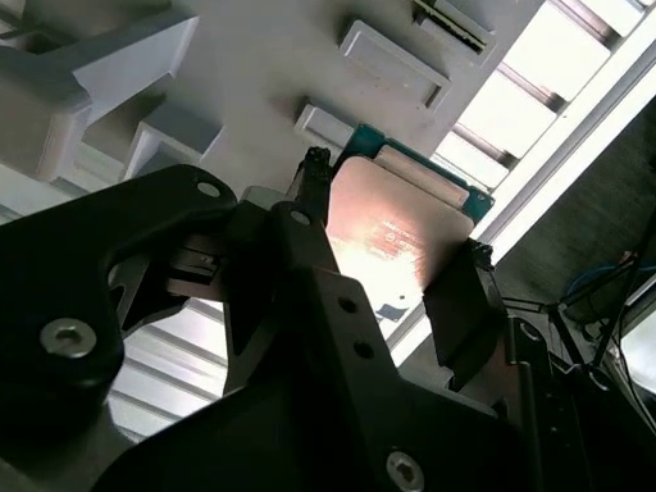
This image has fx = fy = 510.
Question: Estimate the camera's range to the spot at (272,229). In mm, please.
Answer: 105

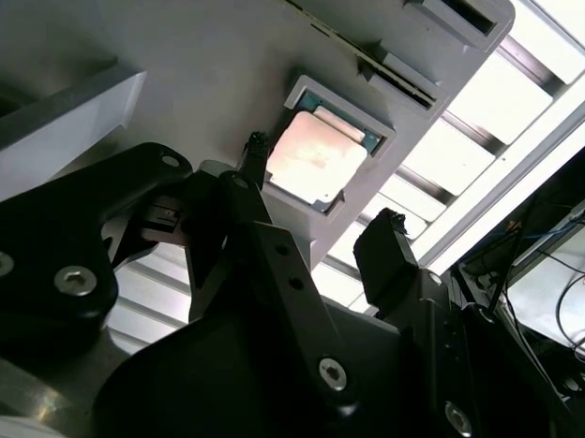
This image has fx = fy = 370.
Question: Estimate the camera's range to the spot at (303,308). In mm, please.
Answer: 73

